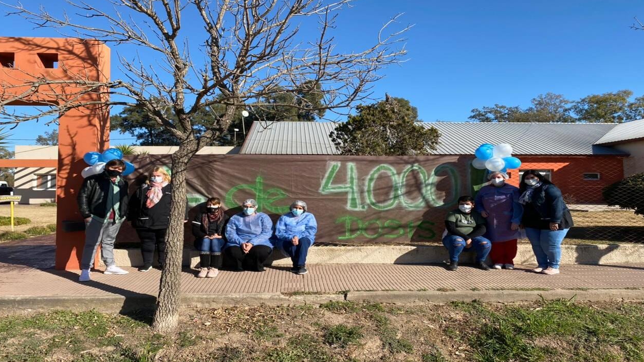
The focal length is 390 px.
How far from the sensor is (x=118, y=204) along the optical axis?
5.39 m

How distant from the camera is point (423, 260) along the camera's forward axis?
5938mm

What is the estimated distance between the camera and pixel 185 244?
6.12m

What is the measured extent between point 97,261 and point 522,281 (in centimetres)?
580

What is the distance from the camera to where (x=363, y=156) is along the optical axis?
6.28 meters

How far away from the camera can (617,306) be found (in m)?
4.23

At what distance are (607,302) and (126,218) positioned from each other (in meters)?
6.20

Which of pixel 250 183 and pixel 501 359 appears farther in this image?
pixel 250 183

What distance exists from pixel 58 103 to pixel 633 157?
22.1 m

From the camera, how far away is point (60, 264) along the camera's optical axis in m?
5.62

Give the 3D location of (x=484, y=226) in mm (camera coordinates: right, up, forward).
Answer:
(2319, -653, 5611)

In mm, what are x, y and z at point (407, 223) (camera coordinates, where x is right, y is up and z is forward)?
(1351, -667, 6227)

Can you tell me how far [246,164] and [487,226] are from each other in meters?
3.74

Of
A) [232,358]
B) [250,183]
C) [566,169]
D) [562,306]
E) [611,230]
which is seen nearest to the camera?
[232,358]

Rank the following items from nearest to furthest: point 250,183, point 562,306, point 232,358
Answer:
1. point 232,358
2. point 562,306
3. point 250,183

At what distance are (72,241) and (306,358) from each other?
4.23m

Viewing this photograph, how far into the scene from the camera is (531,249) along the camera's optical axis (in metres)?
5.93

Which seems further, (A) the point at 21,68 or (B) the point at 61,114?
(A) the point at 21,68

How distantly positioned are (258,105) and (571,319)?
360 centimetres

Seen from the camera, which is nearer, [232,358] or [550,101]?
[232,358]

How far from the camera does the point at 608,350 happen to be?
3.32 meters

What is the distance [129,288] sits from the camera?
15.0ft

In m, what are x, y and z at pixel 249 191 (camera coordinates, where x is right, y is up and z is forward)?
(-1.14, -0.17, 6.18)
